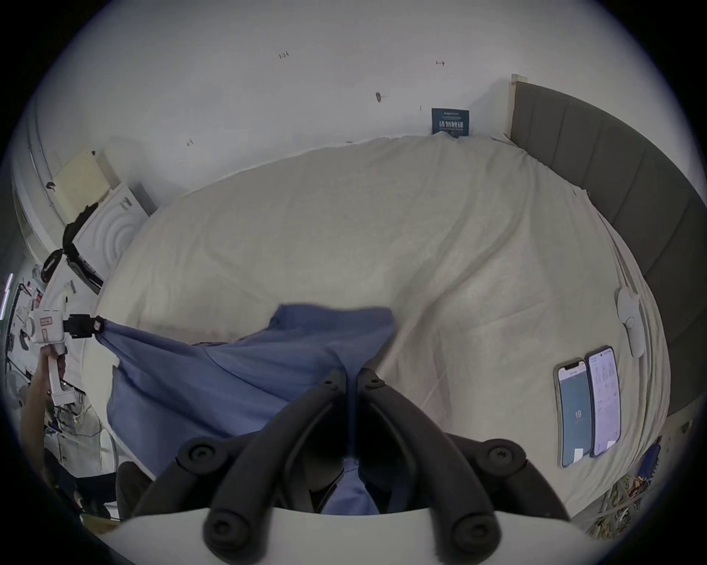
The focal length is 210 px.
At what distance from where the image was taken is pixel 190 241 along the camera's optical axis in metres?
0.479

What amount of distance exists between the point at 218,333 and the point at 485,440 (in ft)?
1.304

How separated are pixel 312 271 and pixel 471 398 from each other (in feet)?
0.933

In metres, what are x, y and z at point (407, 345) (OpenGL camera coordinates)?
(0.064, -0.075, -0.238)

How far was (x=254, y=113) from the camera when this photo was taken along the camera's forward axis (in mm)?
668

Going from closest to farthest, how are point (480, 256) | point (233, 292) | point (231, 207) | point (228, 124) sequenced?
point (480, 256) → point (233, 292) → point (231, 207) → point (228, 124)

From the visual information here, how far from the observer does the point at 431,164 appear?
0.480 m

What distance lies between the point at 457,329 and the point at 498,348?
60mm

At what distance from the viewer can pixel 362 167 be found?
525 millimetres

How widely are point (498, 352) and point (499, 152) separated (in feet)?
2.257

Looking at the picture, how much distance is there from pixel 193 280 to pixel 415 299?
447mm

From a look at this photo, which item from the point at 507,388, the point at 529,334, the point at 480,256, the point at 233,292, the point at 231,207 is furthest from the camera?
the point at 231,207

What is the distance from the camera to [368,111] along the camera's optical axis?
684 millimetres

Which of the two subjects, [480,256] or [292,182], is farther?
[292,182]

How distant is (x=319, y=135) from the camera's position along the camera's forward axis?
0.776m

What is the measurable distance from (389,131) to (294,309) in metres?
0.876

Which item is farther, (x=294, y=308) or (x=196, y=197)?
(x=196, y=197)

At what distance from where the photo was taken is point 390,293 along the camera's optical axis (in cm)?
28.2

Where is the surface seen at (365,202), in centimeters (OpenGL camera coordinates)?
(2.4, 16.8, -41.5)

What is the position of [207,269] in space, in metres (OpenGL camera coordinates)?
(-0.318, 0.029, -0.384)

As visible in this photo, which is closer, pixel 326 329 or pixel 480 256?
pixel 326 329

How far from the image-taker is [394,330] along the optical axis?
0.248m

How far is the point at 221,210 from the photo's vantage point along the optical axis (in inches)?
21.59
